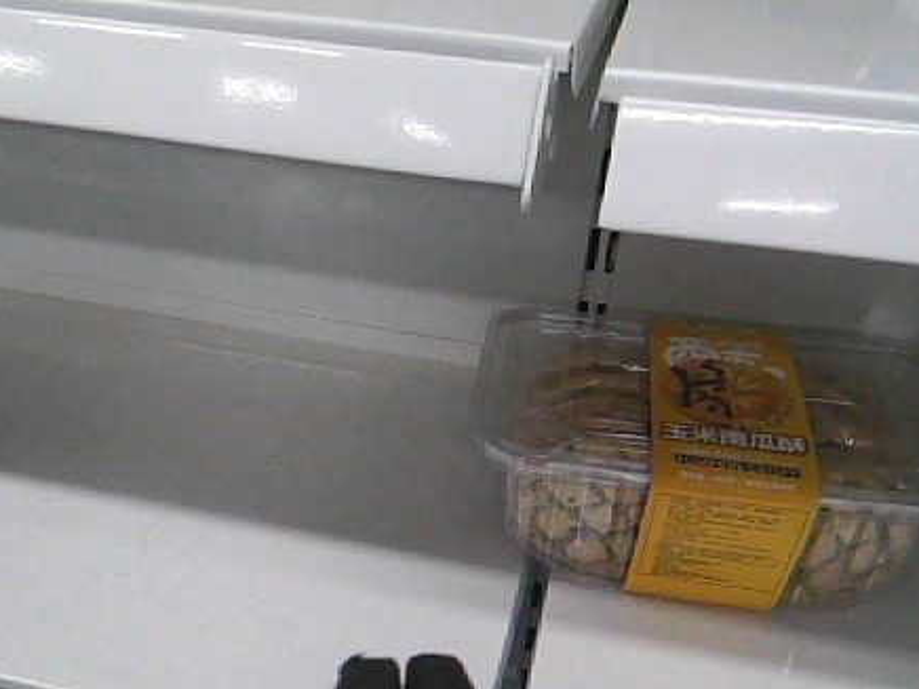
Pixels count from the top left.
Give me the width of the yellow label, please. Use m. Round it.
0.07
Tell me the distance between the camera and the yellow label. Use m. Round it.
0.46
